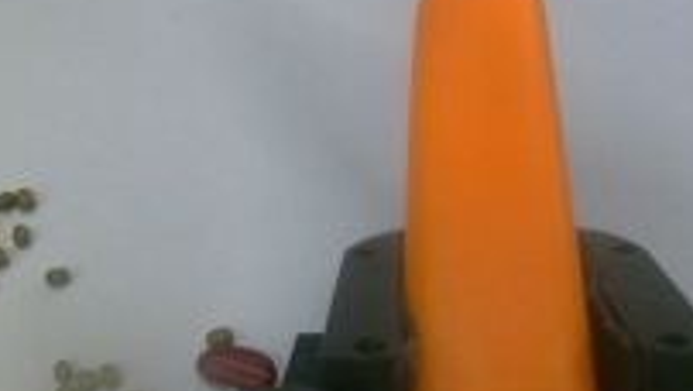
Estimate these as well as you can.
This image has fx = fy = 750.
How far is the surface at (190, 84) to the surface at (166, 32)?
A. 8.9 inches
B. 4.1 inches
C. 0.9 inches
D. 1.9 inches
C.
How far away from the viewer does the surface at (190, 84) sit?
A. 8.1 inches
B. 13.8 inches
A.
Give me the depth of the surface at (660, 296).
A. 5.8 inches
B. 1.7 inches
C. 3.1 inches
C.
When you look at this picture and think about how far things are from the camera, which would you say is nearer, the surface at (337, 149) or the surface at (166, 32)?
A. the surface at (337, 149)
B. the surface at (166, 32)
A.
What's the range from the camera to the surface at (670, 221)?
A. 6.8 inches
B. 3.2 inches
A.
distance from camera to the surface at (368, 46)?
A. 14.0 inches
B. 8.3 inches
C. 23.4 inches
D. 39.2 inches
B.
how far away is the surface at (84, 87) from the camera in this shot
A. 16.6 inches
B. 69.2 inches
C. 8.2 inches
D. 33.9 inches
C.
